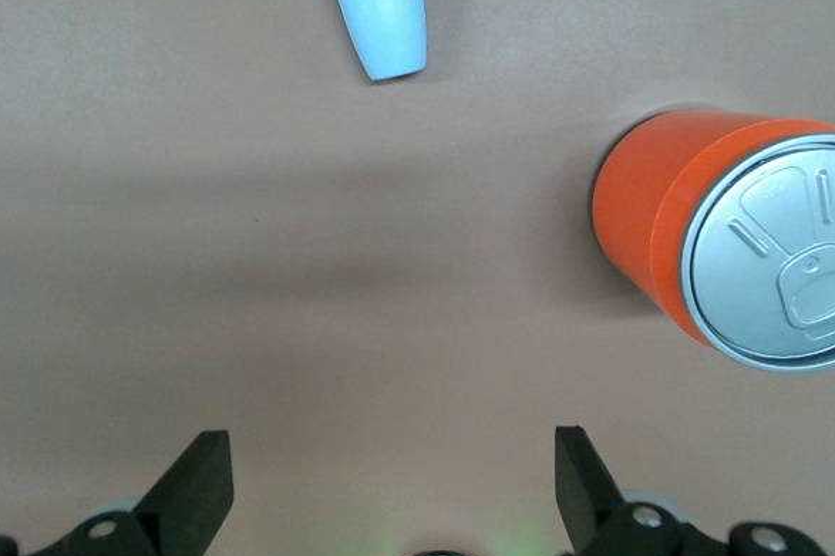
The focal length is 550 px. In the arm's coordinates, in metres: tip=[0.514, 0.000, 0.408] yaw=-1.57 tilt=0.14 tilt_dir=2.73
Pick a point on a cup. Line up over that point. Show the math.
Cup: at (379, 6)
Spot straight below the gripper: (438, 195)
Error right in the picture: about -0.047 m
Error up in the picture: about 0.173 m
Picture right, in the arm's axes = (cos(yaw), sin(yaw)) = (cos(-1.57), sin(-1.57)) = (0.001, -1.000)
Picture up, in the arm's axes = (-sin(yaw), cos(yaw)) = (1.000, 0.001)
Move = error right * picture right + error up * picture up = -0.047 * (0.001, -1.000) + 0.173 * (1.000, 0.001) = (0.173, 0.047) m
Target = tip + move = (0.514, 0.000) + (0.173, 0.047) = (0.687, 0.047) m
Length of the move = sqrt(0.173^2 + 0.047^2) = 0.179 m
Lined up to begin with (within 0.02 m)? 0.179 >= 0.02, so no
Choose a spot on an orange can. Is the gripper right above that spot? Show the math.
Orange can: at (655, 219)
Spot straight below the gripper: (438, 195)
Error right in the picture: about 0.162 m
Error up in the picture: about 0.011 m (measured parallel to the ground, though from here the point appears below the landing spot)
Picture right, in the arm's axes = (cos(yaw), sin(yaw)) = (cos(-1.57), sin(-1.57)) = (0.001, -1.000)
Picture up, in the arm's axes = (-sin(yaw), cos(yaw)) = (1.000, 0.001)
Move = error right * picture right + error up * picture up = 0.162 * (0.001, -1.000) + 0.011 * (1.000, 0.001) = (0.011, -0.162) m
Target = tip + move = (0.514, 0.000) + (0.011, -0.162) = (0.525, -0.162) m
Length of the move = sqrt(0.011^2 + (-0.162)^2) = 0.162 m
Lined up (within 0.02 m)? 0.162 >= 0.02, so no
